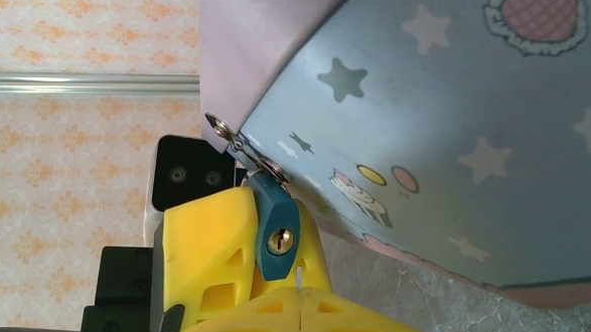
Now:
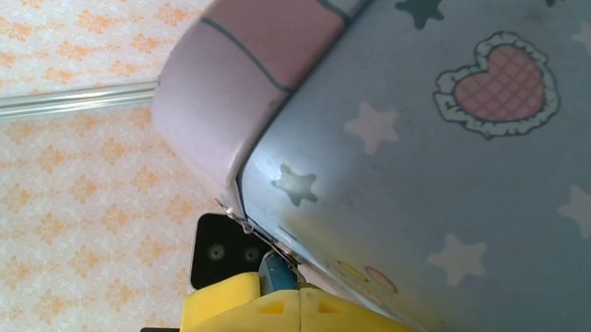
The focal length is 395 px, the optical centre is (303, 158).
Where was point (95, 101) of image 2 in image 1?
[62, 86]
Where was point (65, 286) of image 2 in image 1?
[3, 270]
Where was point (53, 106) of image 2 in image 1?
[17, 86]
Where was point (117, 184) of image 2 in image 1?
[74, 171]
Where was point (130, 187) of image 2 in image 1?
[88, 176]
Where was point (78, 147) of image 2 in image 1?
[37, 130]
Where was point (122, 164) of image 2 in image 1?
[82, 152]
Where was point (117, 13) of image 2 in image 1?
[100, 0]
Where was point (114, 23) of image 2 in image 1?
[95, 9]
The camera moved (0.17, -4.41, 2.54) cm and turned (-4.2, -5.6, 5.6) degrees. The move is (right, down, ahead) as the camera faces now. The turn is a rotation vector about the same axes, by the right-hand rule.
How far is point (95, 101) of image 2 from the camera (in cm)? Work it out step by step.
Same point in image 1: (62, 86)
Lens distortion: small
Without the rotation = (62, 86) rotated by (4.2, 5.6, -5.6) degrees = (102, 82)
Disparity in y = 82 - 101 = -19 px
Pixels from centre = 82 - 158 = -76 px
Depth = (focal length * move down - pixels from centre * move ahead) / disparity = (395 * (-4.41) - (-76) * 2.54) / (-19) = (-1741.95 - (-193.04)) / (-19) = -1548.91 / (-19) = 81.5 cm
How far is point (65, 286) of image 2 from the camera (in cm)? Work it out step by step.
Same point in image 1: (3, 270)
Lens distortion: small
Without the rotation = (3, 270) rotated by (4.2, 5.6, -5.6) degrees = (74, 258)
Disparity in y = 258 - 286 = -28 px
Pixels from centre = 258 - 158 = 100 px
Depth = (focal length * move down - pixels from centre * move ahead) / disparity = (395 * (-4.41) - 100 * 2.54) / (-28) = (-1741.95 - 254) / (-28) = -1995.95 / (-28) = 71.3 cm
